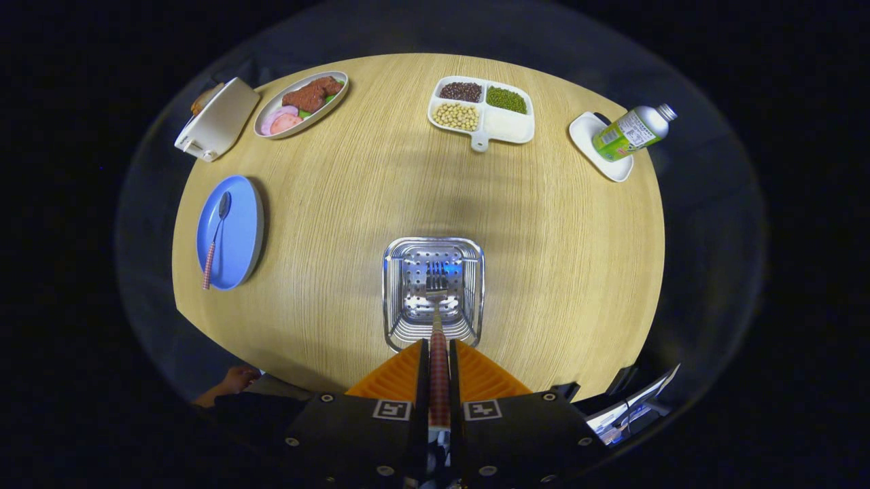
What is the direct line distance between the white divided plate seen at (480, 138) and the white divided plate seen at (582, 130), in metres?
In the real scene, the white divided plate seen at (480, 138) and the white divided plate seen at (582, 130) are separated by 0.203 m, point to point.
